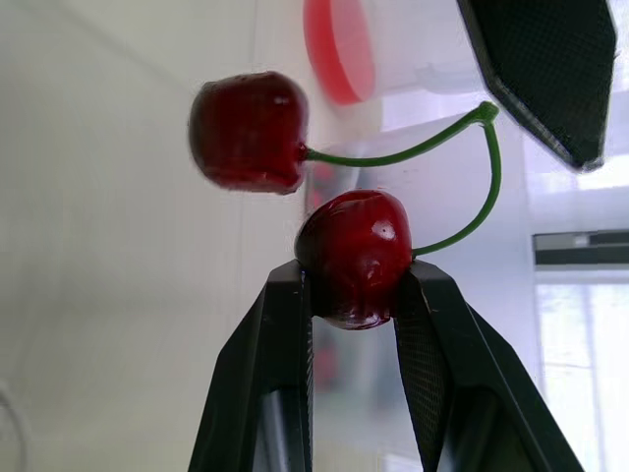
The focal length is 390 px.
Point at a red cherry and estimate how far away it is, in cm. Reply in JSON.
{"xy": [352, 246], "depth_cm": 8.5}
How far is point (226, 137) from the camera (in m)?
0.087
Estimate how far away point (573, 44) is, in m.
0.080
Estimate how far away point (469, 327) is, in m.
0.066
